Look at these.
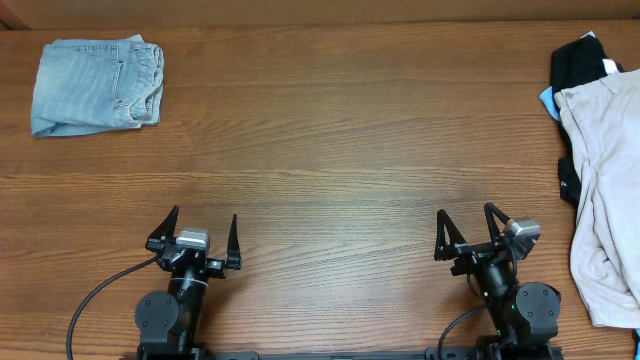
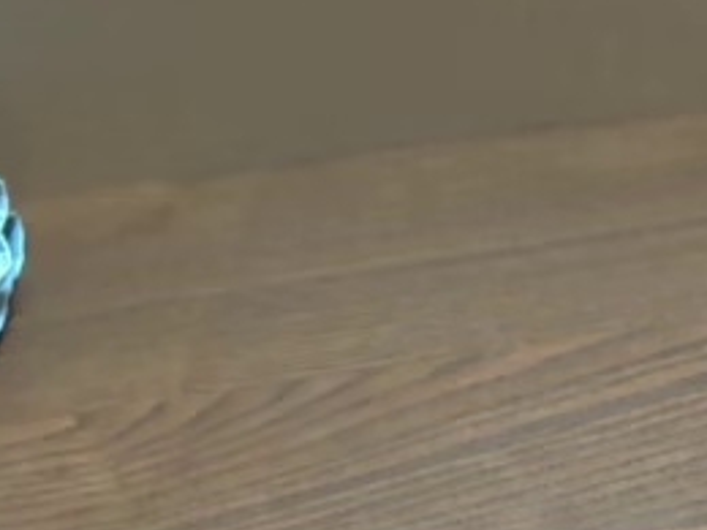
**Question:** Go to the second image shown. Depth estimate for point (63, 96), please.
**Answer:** 57.6 centimetres

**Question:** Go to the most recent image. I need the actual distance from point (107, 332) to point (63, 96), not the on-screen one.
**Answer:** 19.6 centimetres

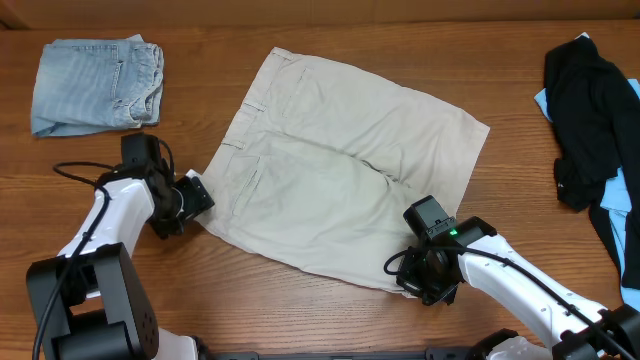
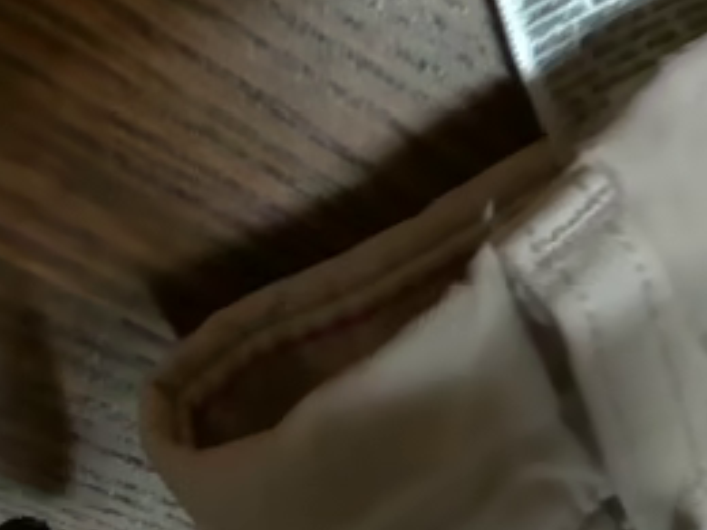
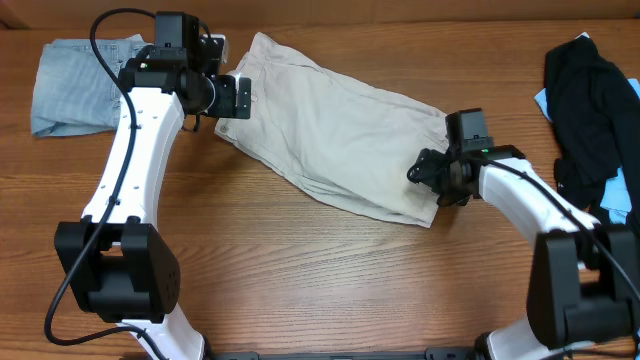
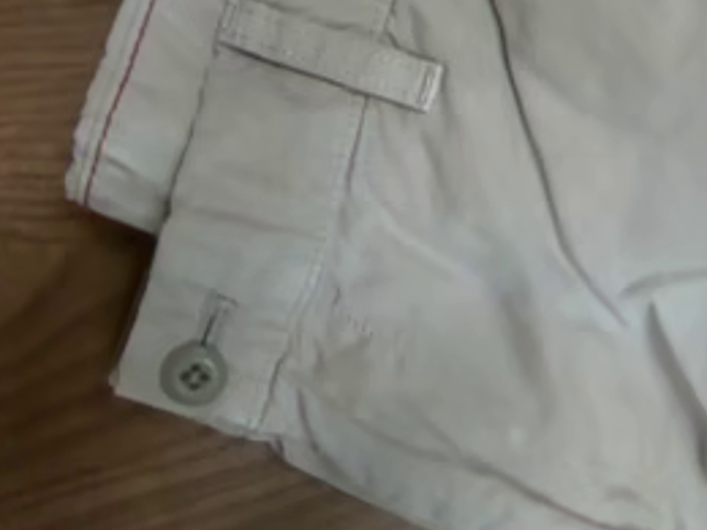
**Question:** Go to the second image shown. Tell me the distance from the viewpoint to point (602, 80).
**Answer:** 61.8 centimetres

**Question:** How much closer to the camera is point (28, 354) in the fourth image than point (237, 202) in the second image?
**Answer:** 47.8 centimetres

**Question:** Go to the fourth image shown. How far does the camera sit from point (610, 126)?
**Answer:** 9.1 centimetres

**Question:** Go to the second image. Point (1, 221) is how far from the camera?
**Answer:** 50.5 centimetres

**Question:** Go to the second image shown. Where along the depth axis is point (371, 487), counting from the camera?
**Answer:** 34.4 centimetres

